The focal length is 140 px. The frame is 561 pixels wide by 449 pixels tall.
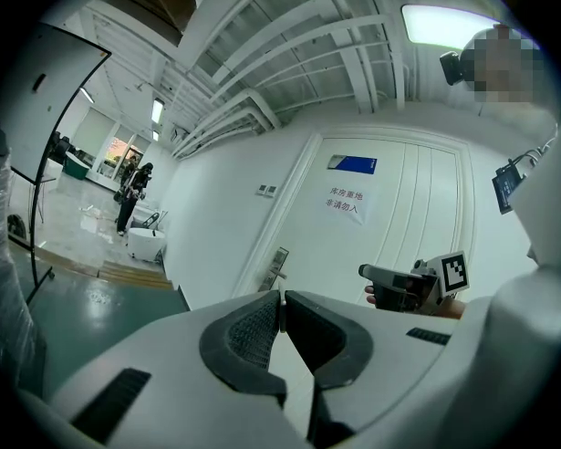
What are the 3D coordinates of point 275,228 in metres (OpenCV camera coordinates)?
(-0.030, 0.027, 0.892)

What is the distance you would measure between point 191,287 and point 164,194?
14.437 ft

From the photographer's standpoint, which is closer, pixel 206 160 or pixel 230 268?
pixel 230 268

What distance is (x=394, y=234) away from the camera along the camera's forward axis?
0.534 meters

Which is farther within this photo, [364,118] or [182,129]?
[182,129]

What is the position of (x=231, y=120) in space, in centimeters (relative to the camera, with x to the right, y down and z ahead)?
(-61.4, -131.2, 143.5)

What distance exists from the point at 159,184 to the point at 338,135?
530.2 centimetres

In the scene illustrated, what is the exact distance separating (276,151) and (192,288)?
1.646m

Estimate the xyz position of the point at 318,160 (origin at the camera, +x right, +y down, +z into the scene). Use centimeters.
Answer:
(26.9, -45.3, 90.2)

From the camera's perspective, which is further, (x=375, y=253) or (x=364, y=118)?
(x=364, y=118)

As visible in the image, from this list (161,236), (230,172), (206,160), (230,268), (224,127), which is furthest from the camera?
(206,160)

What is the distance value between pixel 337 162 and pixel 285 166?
40.5cm

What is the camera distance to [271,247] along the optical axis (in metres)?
0.878

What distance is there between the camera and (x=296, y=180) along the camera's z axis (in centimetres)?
92.5

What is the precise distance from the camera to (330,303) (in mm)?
80

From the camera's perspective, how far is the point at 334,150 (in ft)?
2.814

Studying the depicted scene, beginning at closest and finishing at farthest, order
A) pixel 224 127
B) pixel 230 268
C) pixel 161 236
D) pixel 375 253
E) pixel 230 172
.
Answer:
pixel 375 253, pixel 230 268, pixel 230 172, pixel 224 127, pixel 161 236

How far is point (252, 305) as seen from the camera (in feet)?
0.271

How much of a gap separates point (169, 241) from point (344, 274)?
2.892 m

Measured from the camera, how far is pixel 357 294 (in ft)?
1.780

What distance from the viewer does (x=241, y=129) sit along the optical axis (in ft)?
5.095

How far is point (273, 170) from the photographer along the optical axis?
1119 mm

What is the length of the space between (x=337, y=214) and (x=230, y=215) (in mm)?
947
